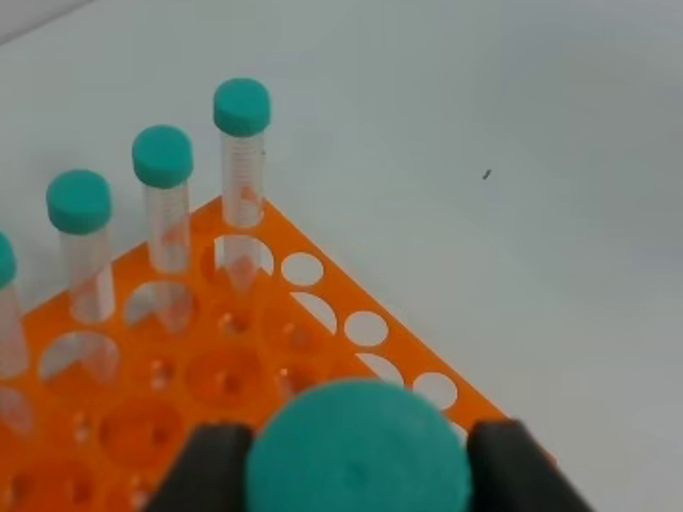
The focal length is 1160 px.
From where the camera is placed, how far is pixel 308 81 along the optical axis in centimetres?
54.7

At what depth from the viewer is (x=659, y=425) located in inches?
17.51

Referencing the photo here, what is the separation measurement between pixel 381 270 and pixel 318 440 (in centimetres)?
37.0

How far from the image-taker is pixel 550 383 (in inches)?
17.76

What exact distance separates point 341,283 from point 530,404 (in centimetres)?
8.4

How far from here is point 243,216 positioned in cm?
45.0

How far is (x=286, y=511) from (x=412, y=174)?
0.417 metres

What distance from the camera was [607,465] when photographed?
431mm

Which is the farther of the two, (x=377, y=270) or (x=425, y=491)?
(x=377, y=270)

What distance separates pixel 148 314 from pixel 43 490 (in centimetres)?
8.2

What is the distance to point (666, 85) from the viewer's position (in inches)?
22.49

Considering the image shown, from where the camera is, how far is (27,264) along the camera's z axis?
463mm

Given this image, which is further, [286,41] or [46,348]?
[286,41]

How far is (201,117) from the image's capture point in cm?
52.5

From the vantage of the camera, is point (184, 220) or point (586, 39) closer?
point (184, 220)

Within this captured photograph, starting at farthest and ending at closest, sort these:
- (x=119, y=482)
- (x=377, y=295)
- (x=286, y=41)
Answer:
1. (x=286, y=41)
2. (x=377, y=295)
3. (x=119, y=482)

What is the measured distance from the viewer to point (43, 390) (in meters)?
0.405

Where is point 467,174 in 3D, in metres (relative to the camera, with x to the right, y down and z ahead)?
(0.056, -0.036, 0.518)

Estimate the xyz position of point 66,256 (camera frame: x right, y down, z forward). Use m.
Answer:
(-0.094, 0.000, 0.395)

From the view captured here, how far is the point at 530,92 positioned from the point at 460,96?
1.38 inches

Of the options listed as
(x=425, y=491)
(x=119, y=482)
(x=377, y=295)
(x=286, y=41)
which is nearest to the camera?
(x=425, y=491)

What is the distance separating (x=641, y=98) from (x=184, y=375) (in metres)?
0.276

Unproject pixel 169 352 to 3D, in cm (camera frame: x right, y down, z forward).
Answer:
(-6.2, 3.5, 42.1)
